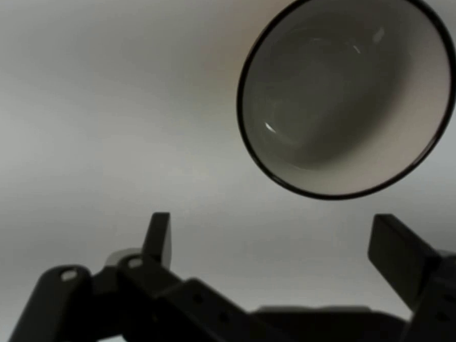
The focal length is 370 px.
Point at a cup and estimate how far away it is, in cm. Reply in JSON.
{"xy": [333, 98], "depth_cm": 24.1}
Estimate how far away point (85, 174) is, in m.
0.28
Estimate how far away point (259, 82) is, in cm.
24.0
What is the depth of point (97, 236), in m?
0.29
